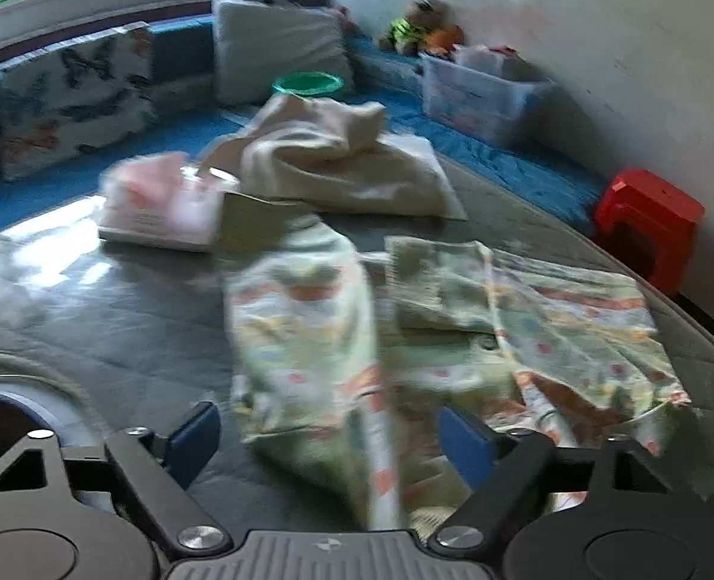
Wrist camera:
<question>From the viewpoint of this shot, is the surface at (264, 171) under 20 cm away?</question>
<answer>nope</answer>
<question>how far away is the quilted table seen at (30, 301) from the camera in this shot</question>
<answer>30.4 cm</answer>
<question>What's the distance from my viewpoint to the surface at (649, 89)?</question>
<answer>112.5 cm</answer>
